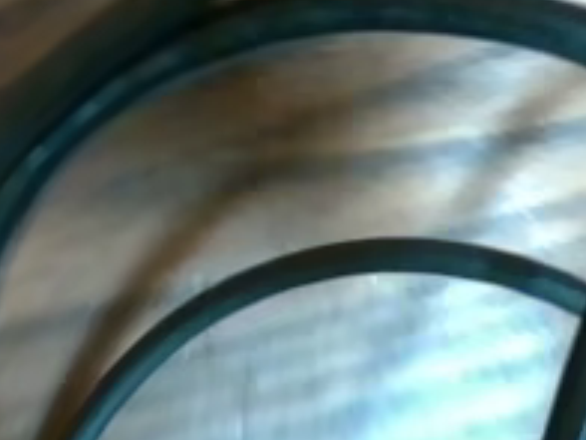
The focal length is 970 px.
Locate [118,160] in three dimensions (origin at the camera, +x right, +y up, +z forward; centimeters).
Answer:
(-1.8, 0.6, 11.8)

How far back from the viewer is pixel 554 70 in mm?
115

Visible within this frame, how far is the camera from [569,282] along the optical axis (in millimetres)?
113

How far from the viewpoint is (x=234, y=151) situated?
0.12 metres

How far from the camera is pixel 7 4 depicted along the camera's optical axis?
0.373 ft

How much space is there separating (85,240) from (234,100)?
0.02 metres

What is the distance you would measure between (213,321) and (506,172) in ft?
0.13

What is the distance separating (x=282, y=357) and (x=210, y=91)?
33 mm

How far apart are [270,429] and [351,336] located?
16mm

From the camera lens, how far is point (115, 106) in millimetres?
114

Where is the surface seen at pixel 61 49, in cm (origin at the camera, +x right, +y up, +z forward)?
(-2.3, 1.7, 11.4)

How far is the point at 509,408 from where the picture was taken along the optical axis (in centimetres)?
12.8

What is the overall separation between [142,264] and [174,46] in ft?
0.09

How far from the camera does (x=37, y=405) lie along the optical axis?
12.7cm

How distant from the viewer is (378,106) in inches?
4.58

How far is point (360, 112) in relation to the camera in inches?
4.59

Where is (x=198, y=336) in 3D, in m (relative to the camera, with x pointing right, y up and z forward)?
(-0.011, -0.014, 0.125)

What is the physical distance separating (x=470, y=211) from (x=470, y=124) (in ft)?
0.04
